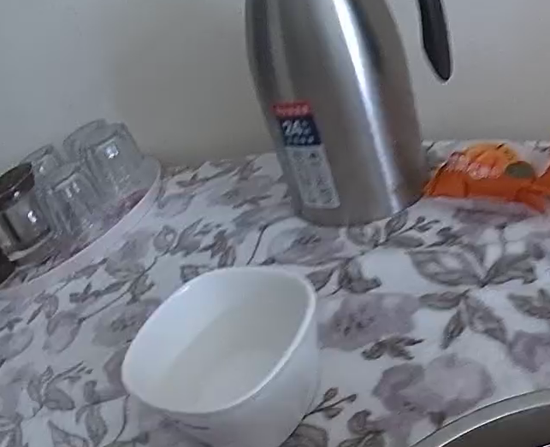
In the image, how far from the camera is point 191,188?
0.632m

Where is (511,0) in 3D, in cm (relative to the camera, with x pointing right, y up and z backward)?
(21.4, 23.7, -45.4)

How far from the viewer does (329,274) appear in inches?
15.32

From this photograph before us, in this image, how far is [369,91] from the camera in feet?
1.312

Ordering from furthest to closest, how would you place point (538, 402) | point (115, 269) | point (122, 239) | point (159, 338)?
1. point (122, 239)
2. point (115, 269)
3. point (159, 338)
4. point (538, 402)

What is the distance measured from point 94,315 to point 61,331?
0.130ft

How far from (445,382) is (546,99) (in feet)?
1.178

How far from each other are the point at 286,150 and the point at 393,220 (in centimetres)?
10.7

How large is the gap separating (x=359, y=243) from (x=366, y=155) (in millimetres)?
72

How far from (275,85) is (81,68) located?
41.4 centimetres

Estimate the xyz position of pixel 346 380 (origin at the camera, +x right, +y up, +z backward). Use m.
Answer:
(0.043, -0.096, -0.308)

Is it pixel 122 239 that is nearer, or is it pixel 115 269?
pixel 115 269

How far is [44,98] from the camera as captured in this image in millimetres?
753

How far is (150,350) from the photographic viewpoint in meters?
0.313

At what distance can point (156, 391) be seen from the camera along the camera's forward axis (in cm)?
30.1

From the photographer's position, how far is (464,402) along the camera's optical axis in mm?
265

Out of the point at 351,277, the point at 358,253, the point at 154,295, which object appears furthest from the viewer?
the point at 154,295

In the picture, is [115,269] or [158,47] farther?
[158,47]

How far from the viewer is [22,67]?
2.407ft

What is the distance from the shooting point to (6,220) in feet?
1.960

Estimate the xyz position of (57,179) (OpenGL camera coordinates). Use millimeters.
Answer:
(-244, 63, -561)

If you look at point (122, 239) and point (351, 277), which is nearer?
point (351, 277)

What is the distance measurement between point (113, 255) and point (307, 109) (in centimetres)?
27.8
